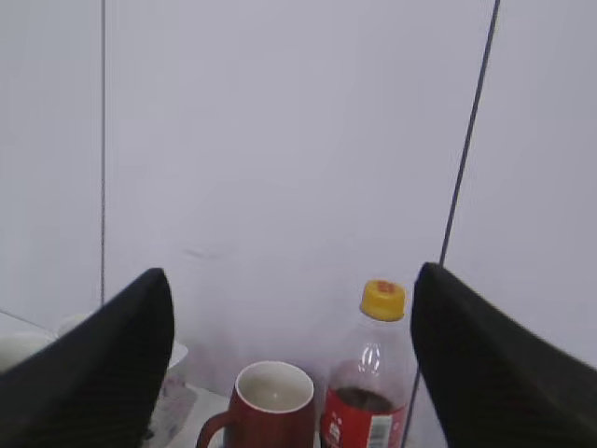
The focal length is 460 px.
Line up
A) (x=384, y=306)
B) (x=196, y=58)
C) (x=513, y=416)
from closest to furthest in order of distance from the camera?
(x=513, y=416) < (x=384, y=306) < (x=196, y=58)

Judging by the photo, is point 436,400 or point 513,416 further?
point 436,400

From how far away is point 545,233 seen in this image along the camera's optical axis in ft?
1.255

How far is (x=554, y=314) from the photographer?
39.2 cm

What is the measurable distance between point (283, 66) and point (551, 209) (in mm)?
273

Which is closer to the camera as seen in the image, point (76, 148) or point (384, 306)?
point (384, 306)

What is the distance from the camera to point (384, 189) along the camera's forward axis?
430 mm

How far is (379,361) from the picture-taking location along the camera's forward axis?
1.045 ft

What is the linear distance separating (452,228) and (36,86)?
1.700ft

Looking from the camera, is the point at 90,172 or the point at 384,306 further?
the point at 90,172

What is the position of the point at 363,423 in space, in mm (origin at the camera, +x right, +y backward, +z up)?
(42, -312, -146)

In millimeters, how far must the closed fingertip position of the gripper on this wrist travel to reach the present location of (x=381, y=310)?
199

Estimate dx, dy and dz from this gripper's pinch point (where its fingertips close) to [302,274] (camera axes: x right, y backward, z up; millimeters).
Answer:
(3, -362, -46)

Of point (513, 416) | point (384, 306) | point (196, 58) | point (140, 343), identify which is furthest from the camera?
point (196, 58)

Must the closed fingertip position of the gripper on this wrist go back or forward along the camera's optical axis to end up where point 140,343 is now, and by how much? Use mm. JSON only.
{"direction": "back", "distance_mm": 23}

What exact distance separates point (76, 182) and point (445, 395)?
574mm

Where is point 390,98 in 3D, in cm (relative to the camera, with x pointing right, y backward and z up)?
(8.1, -41.3, 9.8)

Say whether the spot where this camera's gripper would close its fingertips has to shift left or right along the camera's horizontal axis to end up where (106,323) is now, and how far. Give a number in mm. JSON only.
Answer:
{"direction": "left", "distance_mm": 37}

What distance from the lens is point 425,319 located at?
11.1cm

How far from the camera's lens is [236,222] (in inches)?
19.81

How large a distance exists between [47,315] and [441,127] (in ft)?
1.890

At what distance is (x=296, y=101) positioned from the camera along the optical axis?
0.452 m

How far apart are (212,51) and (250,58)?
0.045 m

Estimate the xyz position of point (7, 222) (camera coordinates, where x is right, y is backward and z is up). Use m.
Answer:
(-0.402, -0.634, -0.021)

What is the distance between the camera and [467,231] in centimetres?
40.7

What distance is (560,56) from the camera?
359 mm

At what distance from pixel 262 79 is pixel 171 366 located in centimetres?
29.1
